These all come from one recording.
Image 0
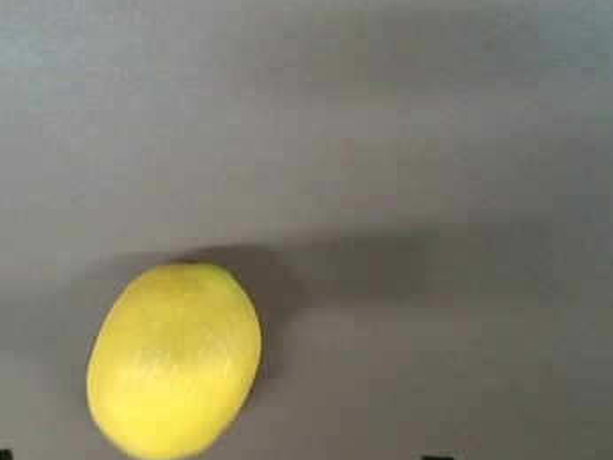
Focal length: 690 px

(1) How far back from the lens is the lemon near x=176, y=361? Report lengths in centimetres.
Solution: 24.0 cm
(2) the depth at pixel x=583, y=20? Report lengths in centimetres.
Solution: 28.2 cm
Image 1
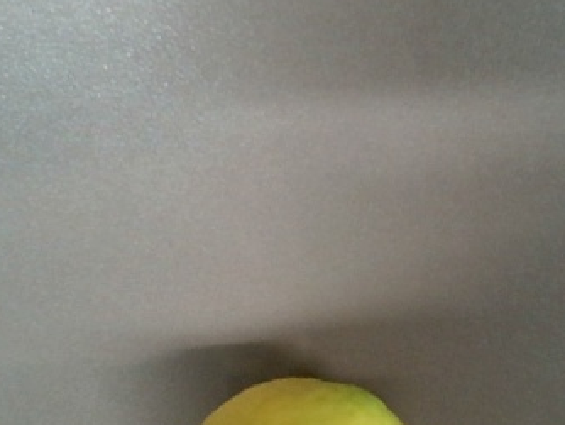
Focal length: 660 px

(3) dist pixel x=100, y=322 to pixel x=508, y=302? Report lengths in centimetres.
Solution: 10.5 cm
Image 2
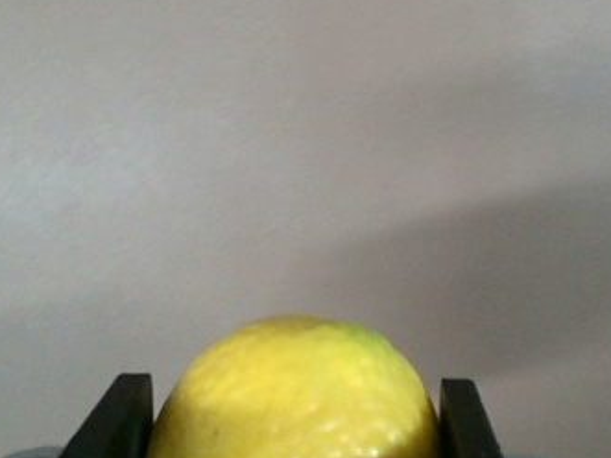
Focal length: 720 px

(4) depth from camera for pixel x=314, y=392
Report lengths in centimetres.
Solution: 12.9 cm
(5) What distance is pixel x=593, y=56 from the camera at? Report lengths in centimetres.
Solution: 31.4 cm
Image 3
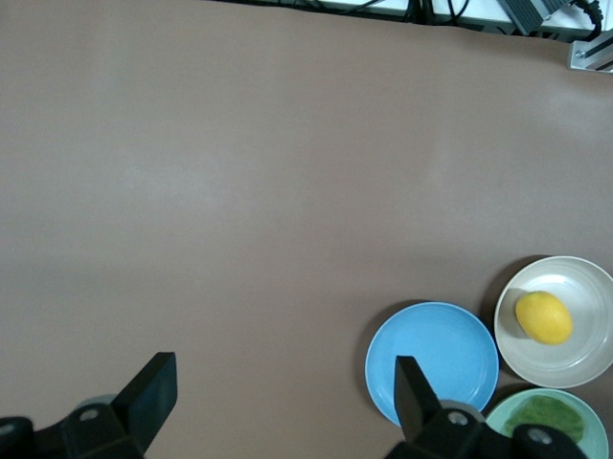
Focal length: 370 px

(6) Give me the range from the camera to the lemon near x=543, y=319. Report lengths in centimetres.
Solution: 49.9 cm
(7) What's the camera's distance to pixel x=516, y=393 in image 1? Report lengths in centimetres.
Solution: 16.7 cm
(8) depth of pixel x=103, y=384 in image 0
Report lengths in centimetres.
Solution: 24.8 cm
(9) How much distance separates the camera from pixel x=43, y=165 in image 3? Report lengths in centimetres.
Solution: 55.1 cm
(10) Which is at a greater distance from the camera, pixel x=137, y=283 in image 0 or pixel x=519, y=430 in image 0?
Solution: Pixel x=519, y=430 in image 0
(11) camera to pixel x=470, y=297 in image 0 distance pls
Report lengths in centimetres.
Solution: 30.7 cm
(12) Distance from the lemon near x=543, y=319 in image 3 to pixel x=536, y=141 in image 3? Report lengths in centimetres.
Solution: 26.4 cm
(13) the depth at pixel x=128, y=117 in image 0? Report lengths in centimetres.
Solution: 27.9 cm
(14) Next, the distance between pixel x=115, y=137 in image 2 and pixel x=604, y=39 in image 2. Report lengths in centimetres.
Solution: 22.8 cm
